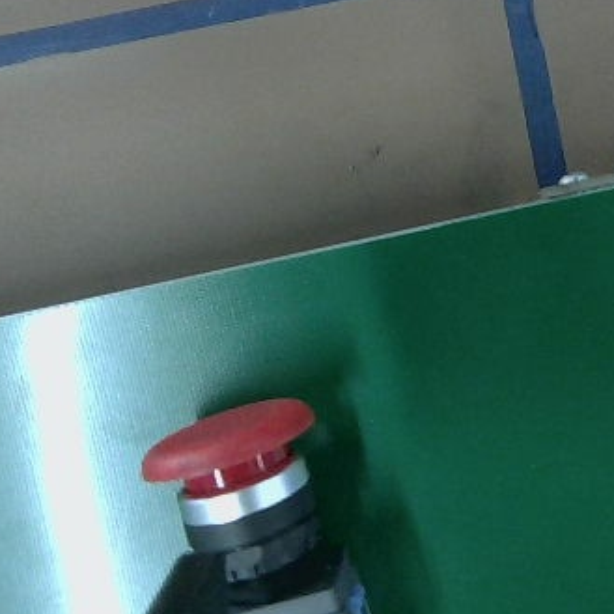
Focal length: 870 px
**Question:** How wide does the hand have to open to take the red-capped button at (237,446)? Roughly is fine.
**Answer:** 2 centimeters

**Question:** How far away from the viewer does the red-capped button at (237,446) sit? Roughly is fine.
**Answer:** 20 centimeters

**Question:** What's your best estimate of how long the red-capped button at (237,446) is? Roughly is fine.
**Answer:** 4 centimeters

